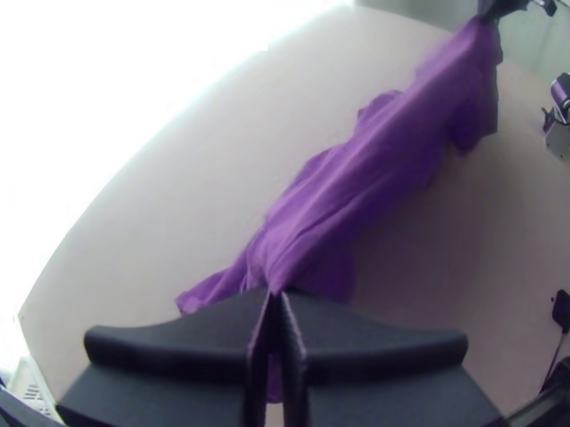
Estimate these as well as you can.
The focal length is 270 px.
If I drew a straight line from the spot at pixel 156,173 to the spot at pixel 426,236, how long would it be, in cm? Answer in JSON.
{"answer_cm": 42}
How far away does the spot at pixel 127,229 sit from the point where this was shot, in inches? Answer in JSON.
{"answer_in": 15}
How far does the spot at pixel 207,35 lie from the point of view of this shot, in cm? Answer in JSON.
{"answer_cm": 56}
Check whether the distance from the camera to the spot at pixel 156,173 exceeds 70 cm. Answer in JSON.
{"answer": false}
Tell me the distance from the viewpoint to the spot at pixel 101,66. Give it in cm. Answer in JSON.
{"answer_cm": 41}
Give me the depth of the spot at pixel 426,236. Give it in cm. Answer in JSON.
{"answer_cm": 30}
